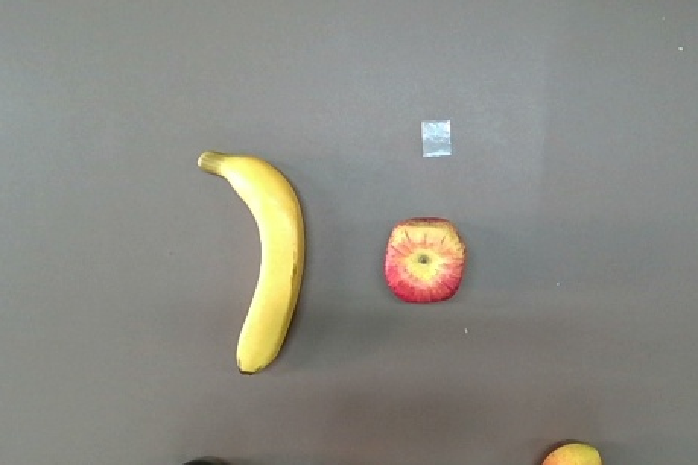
Going from the top of the image toward the bottom, which do you get to later: the long curved yellow banana or the apple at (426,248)? The apple
Explaining to a person looking back at the camera: is the apple on their left or right relative to the long curved yellow banana? Left
In this frame rotated by 180 degrees, is the long curved yellow banana to the left or right of the apple? Right
